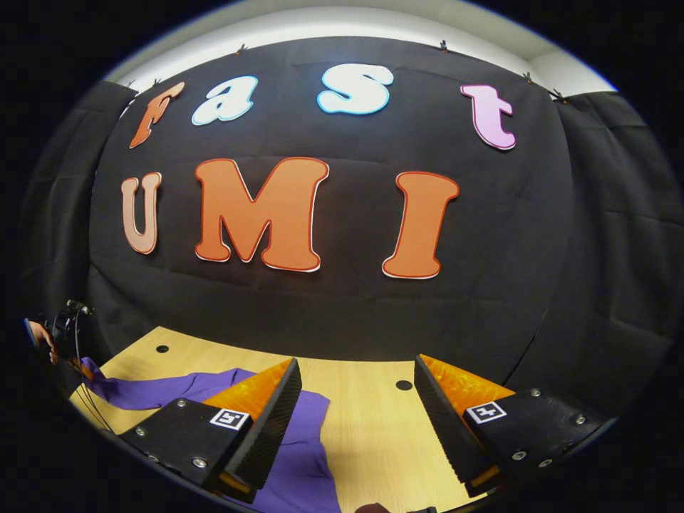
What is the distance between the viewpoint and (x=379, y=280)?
587 mm

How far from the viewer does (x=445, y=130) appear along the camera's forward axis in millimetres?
453

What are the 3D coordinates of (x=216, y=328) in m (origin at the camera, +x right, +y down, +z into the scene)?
(-0.434, 0.278, 0.675)

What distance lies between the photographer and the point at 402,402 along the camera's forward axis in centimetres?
51.7

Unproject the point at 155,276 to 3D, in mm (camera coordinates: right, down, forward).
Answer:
(-638, 72, 593)

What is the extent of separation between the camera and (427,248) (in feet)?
1.80

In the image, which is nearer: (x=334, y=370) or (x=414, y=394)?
(x=414, y=394)

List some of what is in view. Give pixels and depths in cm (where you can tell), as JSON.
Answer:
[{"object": "garment", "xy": [298, 457]}, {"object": "table", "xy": [377, 434], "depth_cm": 38.8}, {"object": "sleeve", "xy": [135, 392]}]

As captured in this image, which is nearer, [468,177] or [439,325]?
[468,177]

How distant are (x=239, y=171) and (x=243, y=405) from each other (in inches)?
21.50

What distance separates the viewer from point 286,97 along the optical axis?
441 millimetres

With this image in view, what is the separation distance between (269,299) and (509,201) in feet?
2.46

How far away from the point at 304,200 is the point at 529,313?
86.2 cm

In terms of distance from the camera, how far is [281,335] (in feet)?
2.23

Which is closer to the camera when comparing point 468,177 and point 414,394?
point 468,177

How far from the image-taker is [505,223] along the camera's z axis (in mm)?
524

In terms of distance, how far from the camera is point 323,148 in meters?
0.47

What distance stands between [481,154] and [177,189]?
824 mm
